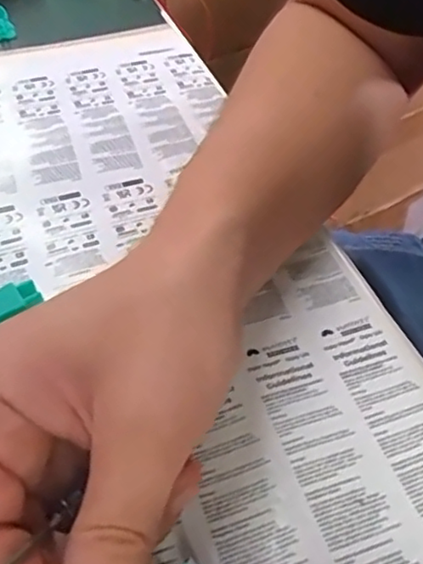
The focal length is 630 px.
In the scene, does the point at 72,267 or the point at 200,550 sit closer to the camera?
the point at 200,550

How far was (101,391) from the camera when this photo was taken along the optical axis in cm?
17.6

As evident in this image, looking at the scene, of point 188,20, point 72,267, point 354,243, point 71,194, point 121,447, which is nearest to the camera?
point 121,447

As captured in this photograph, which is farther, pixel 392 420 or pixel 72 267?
pixel 72 267

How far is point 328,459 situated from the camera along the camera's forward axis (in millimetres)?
236

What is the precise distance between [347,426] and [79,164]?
210mm

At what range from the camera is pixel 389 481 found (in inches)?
9.10

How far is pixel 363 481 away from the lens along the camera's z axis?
231 millimetres

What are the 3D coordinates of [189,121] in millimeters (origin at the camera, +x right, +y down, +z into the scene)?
(-14, -101, 388)

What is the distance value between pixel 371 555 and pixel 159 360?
0.104 meters

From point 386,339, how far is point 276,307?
50 mm

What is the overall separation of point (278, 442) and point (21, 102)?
0.930ft

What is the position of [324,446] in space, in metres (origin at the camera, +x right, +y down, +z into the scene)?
(0.042, 0.061, 0.239)

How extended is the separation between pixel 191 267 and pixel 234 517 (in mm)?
90

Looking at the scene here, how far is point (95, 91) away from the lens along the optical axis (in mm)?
414

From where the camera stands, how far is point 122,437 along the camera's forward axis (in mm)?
172

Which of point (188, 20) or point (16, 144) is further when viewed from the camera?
point (188, 20)

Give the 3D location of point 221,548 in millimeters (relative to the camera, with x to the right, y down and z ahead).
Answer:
(3, 89, 218)

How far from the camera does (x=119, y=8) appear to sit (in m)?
0.505

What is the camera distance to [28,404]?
0.174 m

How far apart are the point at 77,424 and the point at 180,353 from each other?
0.112 ft

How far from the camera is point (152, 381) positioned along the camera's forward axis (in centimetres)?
17.3

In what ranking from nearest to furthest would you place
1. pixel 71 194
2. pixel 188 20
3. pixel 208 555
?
pixel 208 555 < pixel 71 194 < pixel 188 20
